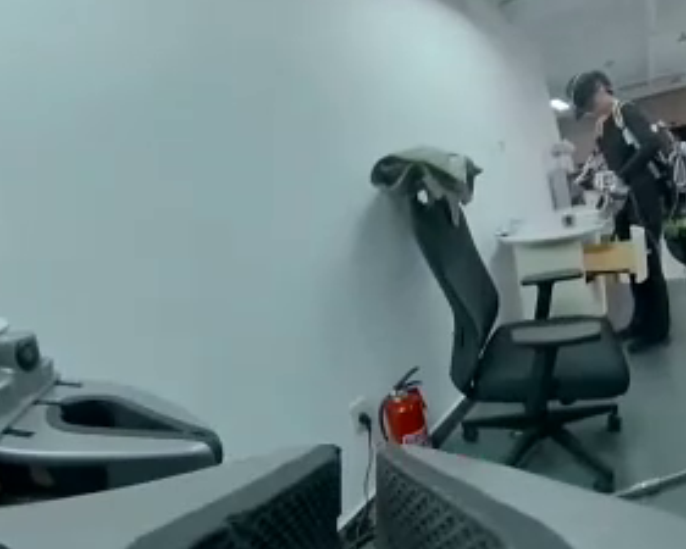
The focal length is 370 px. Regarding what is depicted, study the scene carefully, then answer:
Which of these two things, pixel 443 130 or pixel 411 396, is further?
pixel 443 130

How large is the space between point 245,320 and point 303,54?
92.8 centimetres

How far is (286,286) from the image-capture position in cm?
109.7

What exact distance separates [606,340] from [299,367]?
106.3 centimetres

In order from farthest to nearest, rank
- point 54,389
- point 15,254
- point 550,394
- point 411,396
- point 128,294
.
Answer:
point 411,396
point 550,394
point 128,294
point 15,254
point 54,389

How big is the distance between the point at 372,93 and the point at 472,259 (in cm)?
78.7

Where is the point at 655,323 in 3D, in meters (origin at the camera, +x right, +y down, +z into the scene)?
(1.774, 0.293, 1.707)

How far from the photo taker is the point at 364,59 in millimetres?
1391

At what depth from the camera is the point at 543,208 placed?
2.817 metres

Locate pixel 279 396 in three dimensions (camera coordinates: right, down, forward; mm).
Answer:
(-188, 361, 1058)

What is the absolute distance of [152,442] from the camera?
15.2 cm

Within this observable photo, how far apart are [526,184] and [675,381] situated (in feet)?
5.647

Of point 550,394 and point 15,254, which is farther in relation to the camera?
point 550,394

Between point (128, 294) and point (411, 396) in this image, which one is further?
point (411, 396)

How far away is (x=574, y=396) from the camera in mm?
987

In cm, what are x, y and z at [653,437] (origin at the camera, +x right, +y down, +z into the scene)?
(122.2, 66.3, 113.1)

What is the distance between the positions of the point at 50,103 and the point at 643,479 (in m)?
2.071

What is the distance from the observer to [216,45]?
95.3 centimetres

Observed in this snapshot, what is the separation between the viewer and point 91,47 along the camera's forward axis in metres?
0.723

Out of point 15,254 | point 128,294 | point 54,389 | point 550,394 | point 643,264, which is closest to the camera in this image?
point 54,389

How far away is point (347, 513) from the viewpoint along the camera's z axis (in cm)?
118.0

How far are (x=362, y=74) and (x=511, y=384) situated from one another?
1.286 metres

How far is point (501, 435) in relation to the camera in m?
1.502
